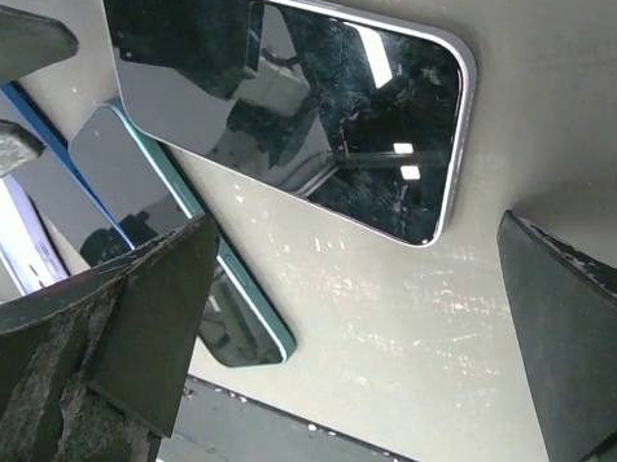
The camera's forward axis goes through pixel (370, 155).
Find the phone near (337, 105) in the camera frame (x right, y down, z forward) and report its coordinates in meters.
(-0.010, -0.015, 0.155)

